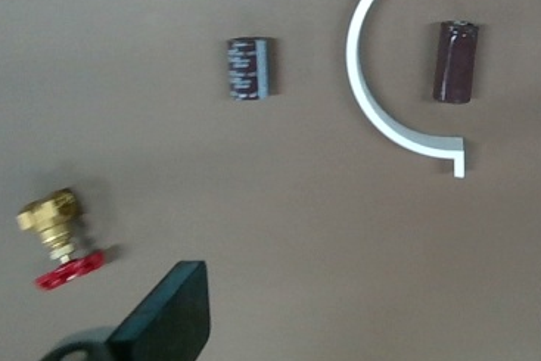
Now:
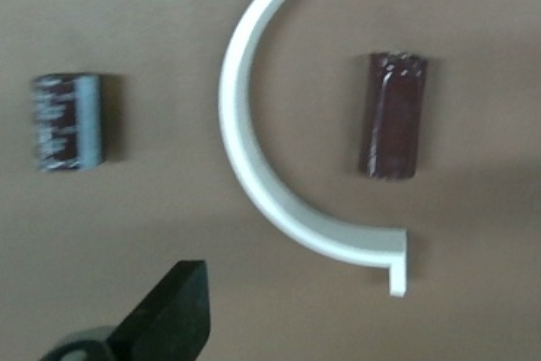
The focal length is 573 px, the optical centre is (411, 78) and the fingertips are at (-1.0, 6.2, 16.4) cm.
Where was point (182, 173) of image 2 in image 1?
[319, 101]
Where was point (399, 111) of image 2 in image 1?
[460, 60]
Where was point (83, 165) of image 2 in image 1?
[260, 96]
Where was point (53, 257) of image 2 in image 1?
[240, 155]
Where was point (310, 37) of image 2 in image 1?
[400, 12]
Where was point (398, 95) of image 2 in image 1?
[460, 49]
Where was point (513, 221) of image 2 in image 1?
[534, 131]
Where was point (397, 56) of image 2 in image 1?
[459, 24]
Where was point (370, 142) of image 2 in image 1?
[442, 80]
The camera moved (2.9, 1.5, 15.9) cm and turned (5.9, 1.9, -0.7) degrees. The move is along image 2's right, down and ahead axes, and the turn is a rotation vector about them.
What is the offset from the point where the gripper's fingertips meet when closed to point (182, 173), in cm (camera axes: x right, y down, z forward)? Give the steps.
Match in image 1: (319, 101)
Lens distortion: small
Corrected for the turn = (319, 101) rotated by (-5.9, -1.9, 0.7) degrees = (298, 160)
Shift in x = 298 − 182 = 116 px
Pixels from centre = 298 − 411 = -113 px
Depth = (focal length × move right − pixels from centre × move ahead) ÷ shift = (573 × 2.9 − (-113) × 15.9) ÷ 116 = (1661.7 − (-1796.7)) ÷ 116 = 3458.4 ÷ 116 = 29.8 cm
Right of the camera = (x − centre x) × depth ÷ focal length = (182 − 411) × 29.8 ÷ 573 = -11.9 cm
Down from the camera = (y − centre y) × depth ÷ focal length = (173 − 78) × 29.8 ÷ 573 = 4.9 cm
Offset = (right, down, depth) − fingertips = (-11.9, 4.9, 29.8) − (-1.0, 6.2, 16.4) = (-10.9, -1.3, 13.4) cm
If I closed now, would that point be between the fingertips? no
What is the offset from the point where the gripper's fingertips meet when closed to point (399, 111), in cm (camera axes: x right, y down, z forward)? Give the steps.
Match in image 1: (460, 60)
Lens distortion: small
Corrected for the turn = (460, 60) rotated by (-5.9, -1.9, 0.7) degrees = (441, 120)
Shift in x = 441 − 399 = 42 px
Pixels from centre = 441 − 411 = 30 px
Depth = (focal length × move right − pixels from centre × move ahead) ÷ shift = (573 × 2.9 − 30 × 15.9) ÷ 42 = (1661.7 − 477) ÷ 42 = 1184.7 ÷ 42 = 28.2 cm
Right of the camera = (x − centre x) × depth ÷ focal length = (399 − 411) × 28.2 ÷ 573 = -0.6 cm
Down from the camera = (y − centre y) × depth ÷ focal length = (111 − 78) × 28.2 ÷ 573 = 1.6 cm
Offset = (right, down, depth) − fingertips = (-0.6, 1.6, 28.2) − (-1.0, 6.2, 16.4) = (0.4, -4.6, 11.8) cm
If I closed now, would that point be between the fingertips? no
